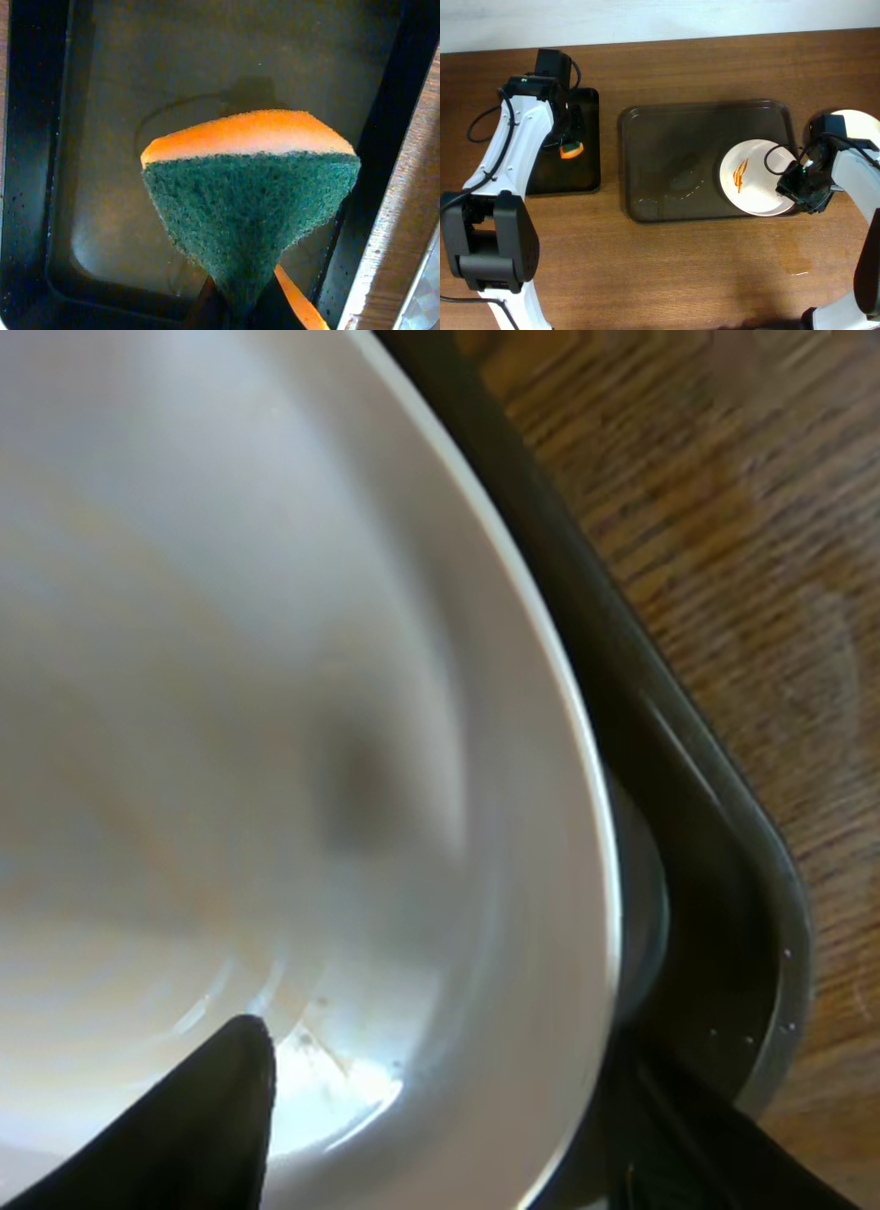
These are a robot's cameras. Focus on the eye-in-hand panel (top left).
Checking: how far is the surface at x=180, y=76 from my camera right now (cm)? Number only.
17.3

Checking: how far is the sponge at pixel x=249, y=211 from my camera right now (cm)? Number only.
6.6

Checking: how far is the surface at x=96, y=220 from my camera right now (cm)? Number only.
19.7

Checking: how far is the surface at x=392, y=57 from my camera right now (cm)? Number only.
15.4

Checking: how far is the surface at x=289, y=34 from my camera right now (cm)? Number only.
16.2

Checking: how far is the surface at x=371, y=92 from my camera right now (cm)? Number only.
16.3

